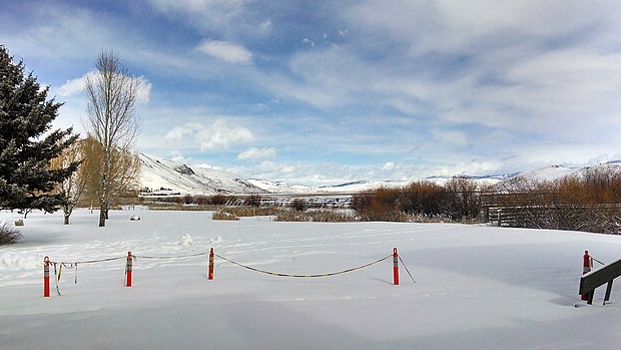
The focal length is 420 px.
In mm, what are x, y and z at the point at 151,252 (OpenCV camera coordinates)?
(-5858, 2858, 15342)

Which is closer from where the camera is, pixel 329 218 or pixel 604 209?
pixel 604 209

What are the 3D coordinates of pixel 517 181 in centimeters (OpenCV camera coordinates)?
(2338, 76, 4913)

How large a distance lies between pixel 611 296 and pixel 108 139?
1113 inches

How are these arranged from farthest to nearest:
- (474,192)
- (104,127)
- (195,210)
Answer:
1. (195,210)
2. (474,192)
3. (104,127)

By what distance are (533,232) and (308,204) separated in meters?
26.6

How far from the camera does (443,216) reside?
3501 centimetres

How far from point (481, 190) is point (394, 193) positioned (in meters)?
7.41

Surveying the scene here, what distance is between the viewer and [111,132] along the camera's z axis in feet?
93.4

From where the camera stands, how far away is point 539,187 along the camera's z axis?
31.1 m

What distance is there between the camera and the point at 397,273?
32.1 feet

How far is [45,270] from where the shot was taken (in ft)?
27.8

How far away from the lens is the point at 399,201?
38.5 m

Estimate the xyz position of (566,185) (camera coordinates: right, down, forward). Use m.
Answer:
(16.30, 0.69, 27.79)

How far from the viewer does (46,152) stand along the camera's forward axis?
1805 centimetres

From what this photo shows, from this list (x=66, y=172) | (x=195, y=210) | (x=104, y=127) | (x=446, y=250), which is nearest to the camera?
(x=446, y=250)

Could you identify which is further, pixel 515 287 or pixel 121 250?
pixel 121 250

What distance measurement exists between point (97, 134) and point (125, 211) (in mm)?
17295

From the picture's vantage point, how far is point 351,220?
31105 millimetres

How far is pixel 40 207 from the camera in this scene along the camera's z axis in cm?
1725

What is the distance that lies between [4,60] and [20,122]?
2723 mm

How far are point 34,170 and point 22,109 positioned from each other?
9.16 ft

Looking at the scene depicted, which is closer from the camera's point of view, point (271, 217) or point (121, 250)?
point (121, 250)
